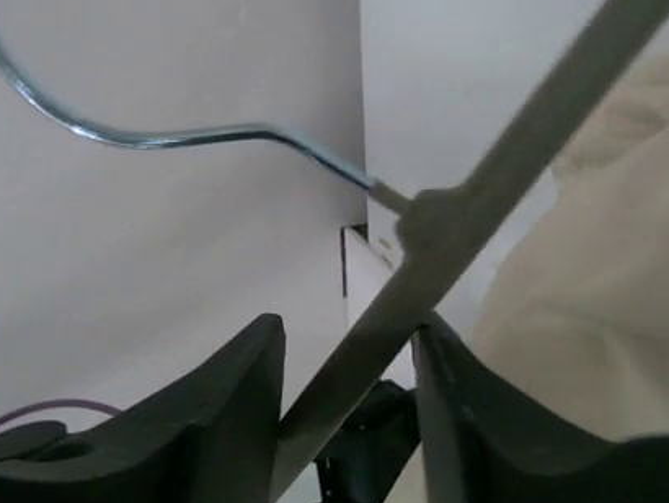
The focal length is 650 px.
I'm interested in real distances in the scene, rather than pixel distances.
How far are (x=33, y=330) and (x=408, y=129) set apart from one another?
44.3 centimetres

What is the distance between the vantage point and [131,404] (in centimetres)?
76.6

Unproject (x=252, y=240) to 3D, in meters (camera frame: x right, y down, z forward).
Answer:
(-0.093, -0.012, 0.744)

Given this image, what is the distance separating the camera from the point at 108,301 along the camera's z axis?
2.328ft

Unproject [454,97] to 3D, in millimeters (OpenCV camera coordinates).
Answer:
(92, -118, 486)

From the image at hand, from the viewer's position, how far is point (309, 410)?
0.459 ft

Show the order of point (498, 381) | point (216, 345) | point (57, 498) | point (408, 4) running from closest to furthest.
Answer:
point (57, 498) → point (498, 381) → point (408, 4) → point (216, 345)

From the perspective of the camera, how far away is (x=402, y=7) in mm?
542

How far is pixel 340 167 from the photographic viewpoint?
0.745 m

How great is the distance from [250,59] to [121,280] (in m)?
0.271

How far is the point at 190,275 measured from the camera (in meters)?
0.733

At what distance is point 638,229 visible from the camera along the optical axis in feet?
0.809

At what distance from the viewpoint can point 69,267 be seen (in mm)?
680

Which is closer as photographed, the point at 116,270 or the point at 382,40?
the point at 382,40

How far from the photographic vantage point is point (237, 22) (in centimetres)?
64.5

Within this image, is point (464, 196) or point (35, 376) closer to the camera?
point (464, 196)

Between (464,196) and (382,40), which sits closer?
(464,196)

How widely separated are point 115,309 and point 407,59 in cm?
41.2

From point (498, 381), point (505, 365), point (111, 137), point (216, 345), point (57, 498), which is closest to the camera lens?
point (57, 498)

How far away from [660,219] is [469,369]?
0.567 feet

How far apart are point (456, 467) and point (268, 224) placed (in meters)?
0.672

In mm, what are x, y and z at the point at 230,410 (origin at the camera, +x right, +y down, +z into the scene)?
(-15, 23, 95)

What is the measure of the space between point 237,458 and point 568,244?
0.700 feet
